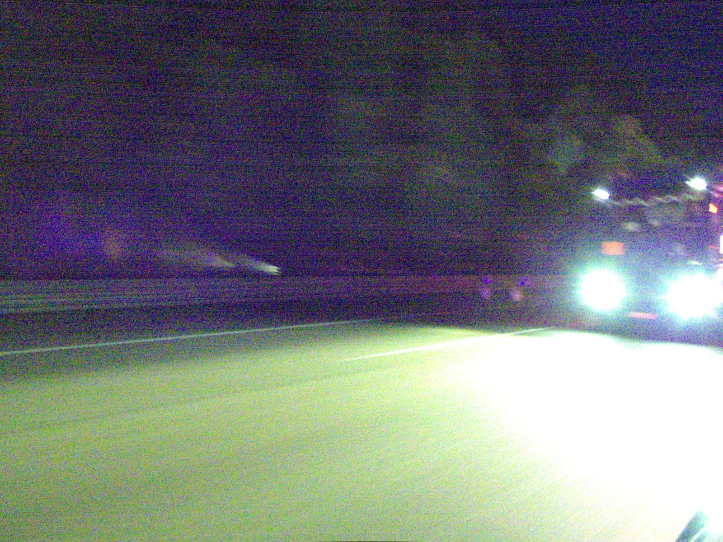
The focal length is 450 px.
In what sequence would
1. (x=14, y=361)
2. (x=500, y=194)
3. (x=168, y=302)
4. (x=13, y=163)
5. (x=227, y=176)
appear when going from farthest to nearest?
1. (x=500, y=194)
2. (x=227, y=176)
3. (x=13, y=163)
4. (x=168, y=302)
5. (x=14, y=361)

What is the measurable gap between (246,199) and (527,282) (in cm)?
1513

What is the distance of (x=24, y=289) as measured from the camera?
1084cm

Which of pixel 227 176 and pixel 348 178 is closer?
pixel 227 176

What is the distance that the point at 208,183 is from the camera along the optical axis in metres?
16.7

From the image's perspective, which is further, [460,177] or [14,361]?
[460,177]

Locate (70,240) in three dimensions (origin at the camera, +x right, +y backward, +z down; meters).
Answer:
(-8.87, -13.84, -0.89)

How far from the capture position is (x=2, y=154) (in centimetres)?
1321

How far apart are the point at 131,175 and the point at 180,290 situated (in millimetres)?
5755

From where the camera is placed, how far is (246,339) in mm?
8746

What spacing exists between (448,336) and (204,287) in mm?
7710

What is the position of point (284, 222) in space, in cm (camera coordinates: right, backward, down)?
(-320, -1875, -192)

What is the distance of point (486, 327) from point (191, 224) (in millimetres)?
11900

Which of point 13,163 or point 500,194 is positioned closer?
point 13,163

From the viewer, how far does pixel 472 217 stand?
2675 cm

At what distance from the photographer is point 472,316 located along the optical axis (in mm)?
12803

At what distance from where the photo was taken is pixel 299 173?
19.6m

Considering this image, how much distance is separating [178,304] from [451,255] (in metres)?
15.4

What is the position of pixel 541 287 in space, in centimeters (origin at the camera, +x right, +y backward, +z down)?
(1025, -2537, 91)

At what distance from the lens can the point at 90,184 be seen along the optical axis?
14.9 meters

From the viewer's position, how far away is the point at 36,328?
33.3 feet

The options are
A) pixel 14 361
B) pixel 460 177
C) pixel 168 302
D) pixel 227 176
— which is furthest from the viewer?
pixel 460 177

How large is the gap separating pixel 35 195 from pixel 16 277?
2583 millimetres
